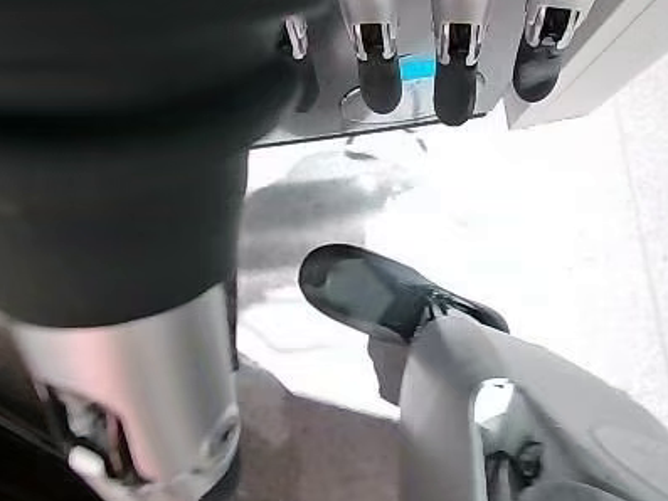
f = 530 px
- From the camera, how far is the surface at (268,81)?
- 2.5 inches from the camera.
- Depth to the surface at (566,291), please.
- The surface at (566,291) sits about 19.7 inches away.
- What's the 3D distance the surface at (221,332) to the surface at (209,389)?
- Approximately 0.4 inches.
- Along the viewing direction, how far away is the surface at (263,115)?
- Around 2.6 inches.
